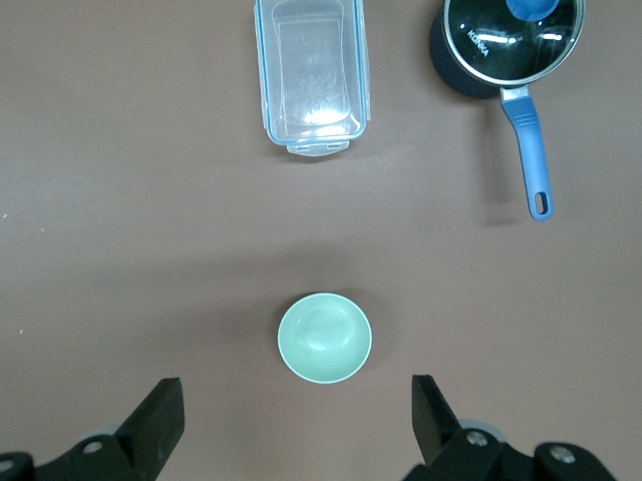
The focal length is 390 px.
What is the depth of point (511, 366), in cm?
61.2
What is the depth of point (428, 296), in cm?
60.2
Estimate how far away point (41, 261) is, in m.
0.60
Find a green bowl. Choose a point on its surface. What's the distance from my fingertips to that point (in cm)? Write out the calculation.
Where the fingertips would meet: at (297, 383), depth ≈ 16.4 cm
Green bowl: at (324, 330), depth ≈ 60.0 cm
Forward = object depth − fingertip depth = 60.0 − 16.4 = 43.6 cm
Right of the fingertips ≈ 1.2 cm
Down from the fingertips ≈ 7.6 cm
Total distance = √(forward² + right² + down²) = √(43.6² + 1.2² + 7.6²) = 44.3 cm
